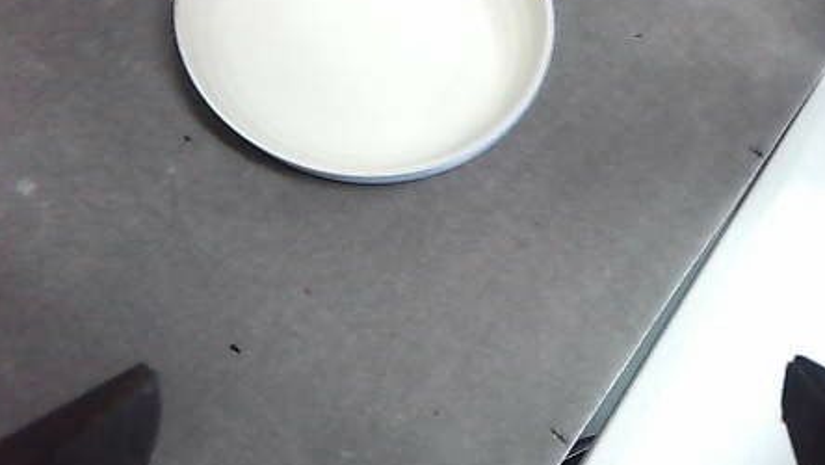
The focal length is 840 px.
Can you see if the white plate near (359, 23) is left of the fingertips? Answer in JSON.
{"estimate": true}
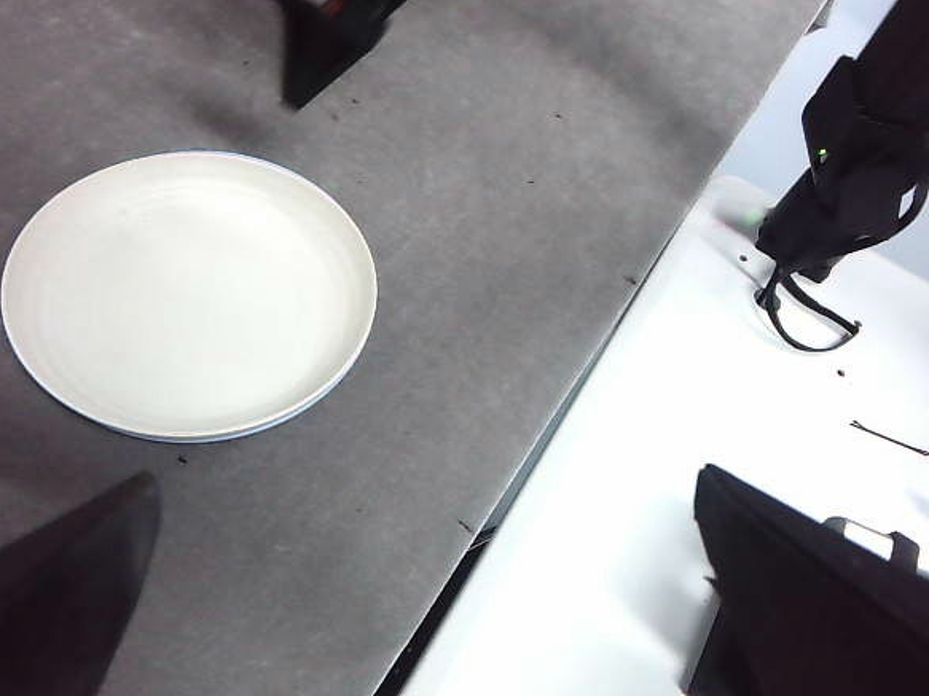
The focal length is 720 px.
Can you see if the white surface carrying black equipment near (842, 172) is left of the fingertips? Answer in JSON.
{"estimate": false}
